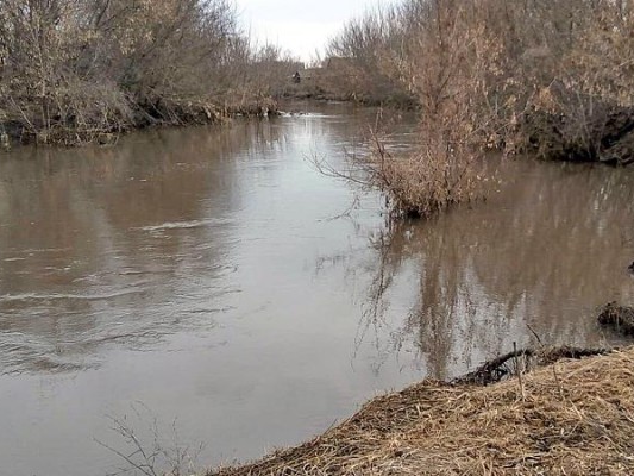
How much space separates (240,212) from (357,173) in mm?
3490

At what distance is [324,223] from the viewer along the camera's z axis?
1147cm

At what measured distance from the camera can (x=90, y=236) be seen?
1044 centimetres

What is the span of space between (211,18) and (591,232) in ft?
90.8

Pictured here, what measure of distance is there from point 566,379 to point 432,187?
7.30 metres

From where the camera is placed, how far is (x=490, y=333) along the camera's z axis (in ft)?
21.9

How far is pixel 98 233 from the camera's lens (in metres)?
10.6

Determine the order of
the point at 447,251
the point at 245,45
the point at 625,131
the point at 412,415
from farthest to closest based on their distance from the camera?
the point at 245,45 > the point at 625,131 > the point at 447,251 > the point at 412,415

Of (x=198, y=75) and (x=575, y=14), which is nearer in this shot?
(x=575, y=14)

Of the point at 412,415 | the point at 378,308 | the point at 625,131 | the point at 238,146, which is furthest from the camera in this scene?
the point at 238,146

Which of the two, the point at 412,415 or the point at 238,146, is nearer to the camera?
the point at 412,415

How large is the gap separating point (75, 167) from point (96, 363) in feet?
42.3

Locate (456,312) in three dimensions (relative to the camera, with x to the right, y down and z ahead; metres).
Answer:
(1.47, 0.79, 7.34)

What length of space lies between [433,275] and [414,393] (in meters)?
4.17

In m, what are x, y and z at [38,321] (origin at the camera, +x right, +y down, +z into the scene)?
(-2.78, 0.84, 7.03)

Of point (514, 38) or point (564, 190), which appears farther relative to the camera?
point (514, 38)

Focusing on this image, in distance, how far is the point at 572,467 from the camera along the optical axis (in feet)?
10.2

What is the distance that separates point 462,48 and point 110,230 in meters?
6.18

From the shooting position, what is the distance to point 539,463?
321cm

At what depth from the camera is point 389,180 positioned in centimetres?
1126

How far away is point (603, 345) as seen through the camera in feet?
20.1

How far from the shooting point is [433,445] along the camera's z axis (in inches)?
141

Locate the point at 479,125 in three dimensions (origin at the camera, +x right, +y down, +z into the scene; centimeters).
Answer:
(286, -197, 1214)
